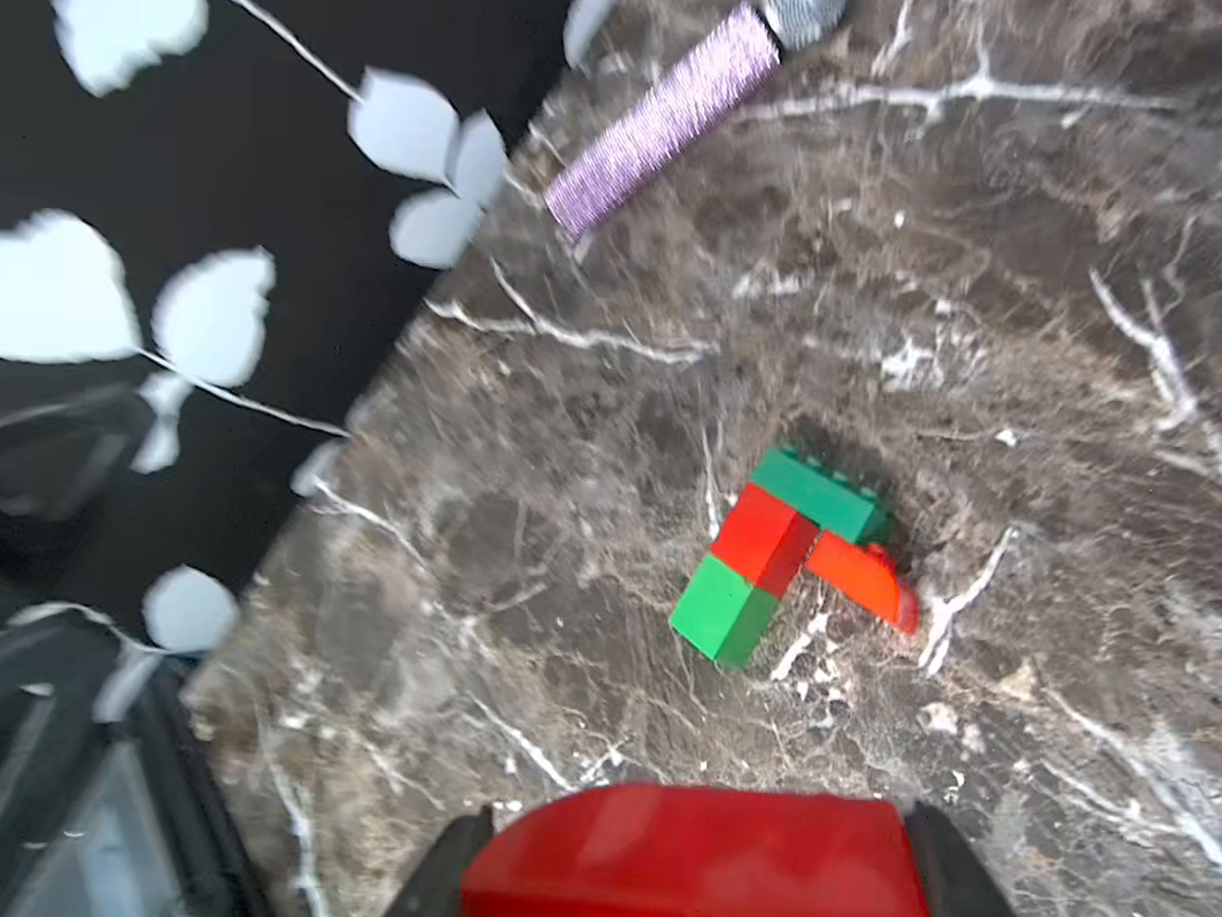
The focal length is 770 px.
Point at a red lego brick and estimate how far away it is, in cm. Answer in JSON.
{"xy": [764, 542], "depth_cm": 37.0}
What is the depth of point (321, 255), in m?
0.629
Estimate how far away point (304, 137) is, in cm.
59.1
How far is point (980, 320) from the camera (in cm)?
38.9
